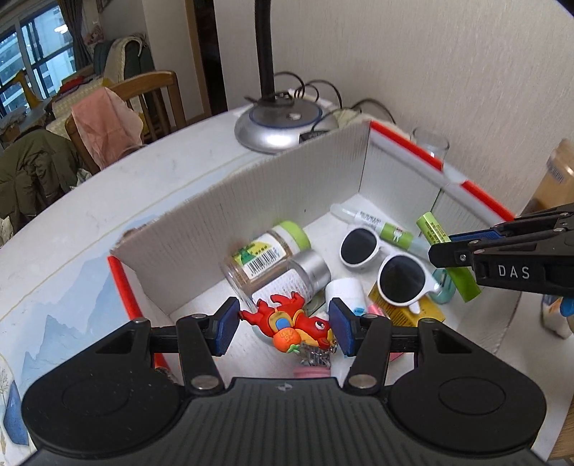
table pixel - 90,222
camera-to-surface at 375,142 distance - 26.4 cm
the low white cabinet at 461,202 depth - not in view
